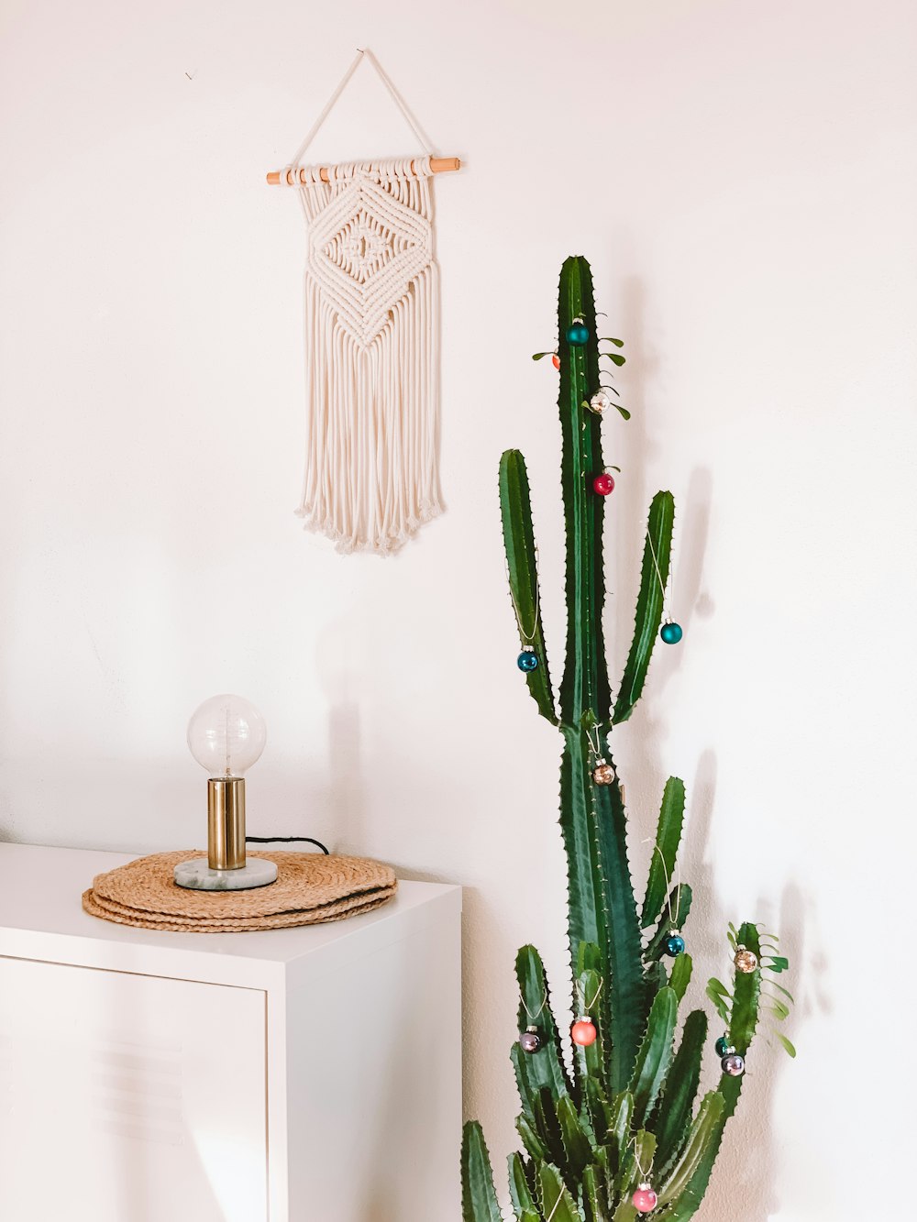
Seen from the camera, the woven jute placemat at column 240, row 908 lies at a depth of 2.22m.
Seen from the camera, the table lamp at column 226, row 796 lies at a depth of 2.34m.
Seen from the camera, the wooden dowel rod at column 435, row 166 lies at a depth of 2.47m.
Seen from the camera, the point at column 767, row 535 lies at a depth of 2.33m.
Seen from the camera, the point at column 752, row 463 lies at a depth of 2.33m.
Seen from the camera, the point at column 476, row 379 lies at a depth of 2.48m.
